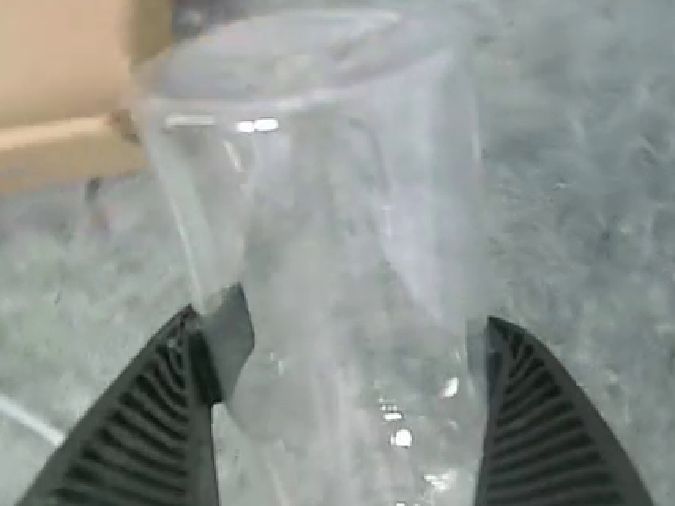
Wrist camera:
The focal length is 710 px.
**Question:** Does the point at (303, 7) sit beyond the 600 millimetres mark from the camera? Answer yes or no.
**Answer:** no

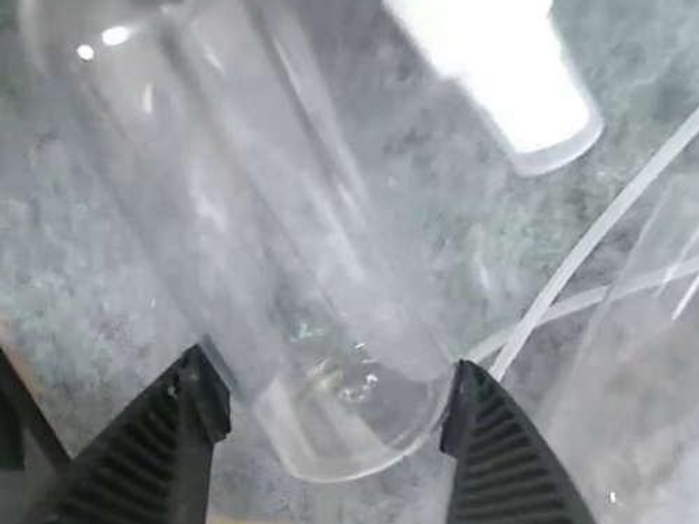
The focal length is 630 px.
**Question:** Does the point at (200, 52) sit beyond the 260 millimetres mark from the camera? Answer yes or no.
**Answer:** no

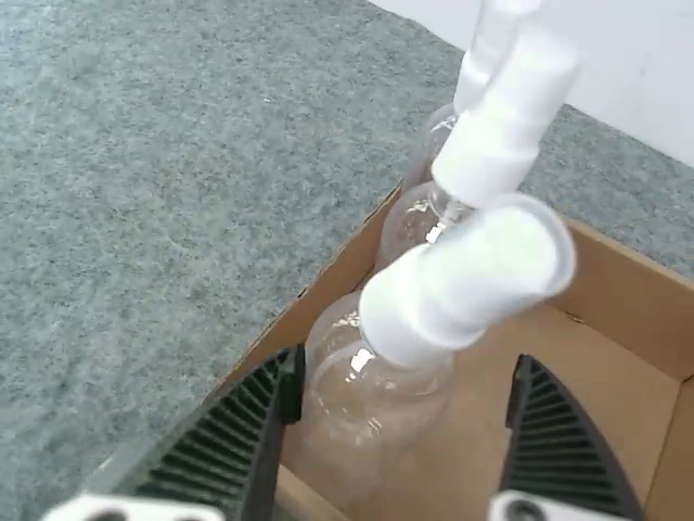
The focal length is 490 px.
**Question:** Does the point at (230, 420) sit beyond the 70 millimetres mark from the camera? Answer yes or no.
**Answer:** yes

